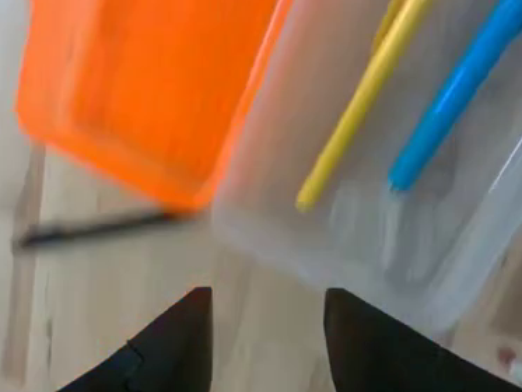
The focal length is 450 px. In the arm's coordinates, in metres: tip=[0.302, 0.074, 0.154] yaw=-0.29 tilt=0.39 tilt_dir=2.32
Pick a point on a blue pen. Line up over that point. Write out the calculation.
Blue pen: pixel (468, 74)
Going straight down, the gripper lands at: (344, 227)
Gap right in the picture ~ 0.056 m
Gap up in the picture ~ 0.076 m
Picture right, in the arm's axes = (cos(yaw), sin(yaw)) = (cos(-0.29), sin(-0.29)) = (0.958, -0.286)
Picture up, in the arm's axes = (-sin(yaw), cos(yaw)) = (0.286, 0.958)
Move = gap right * picture right + gap up * picture up = 0.056 * (0.958, -0.286) + 0.076 * (0.286, 0.958) = (0.075, 0.057) m
Goal = tip + move = (0.302, 0.074) + (0.075, 0.057) = (0.377, 0.131) m
Distance to move = sqrt(0.075**2 + 0.057**2) = 0.094 m
Already lined up (within 0.02 m)? 0.094 >= 0.02, so no
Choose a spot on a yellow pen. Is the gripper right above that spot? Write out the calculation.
Yellow pen: pixel (371, 97)
Going straight down, the gripper lands at: (344, 227)
Gap right in the picture ~ 0.012 m
Gap up in the picture ~ 0.068 m
Picture right, in the arm's axes = (cos(yaw), sin(yaw)) = (cos(-0.29), sin(-0.29)) = (0.958, -0.286)
Picture up, in the arm's axes = (-sin(yaw), cos(yaw)) = (0.286, 0.958)
Move = gap right * picture right + gap up * picture up = 0.012 * (0.958, -0.286) + 0.068 * (0.286, 0.958) = (0.031, 0.062) m
Goal = tip + move = (0.302, 0.074) + (0.031, 0.062) = (0.333, 0.136) m
Distance to move = sqrt(0.031**2 + 0.062**2) = 0.069 m
Lined up (within 0.02 m)? 0.069 >= 0.02, so no
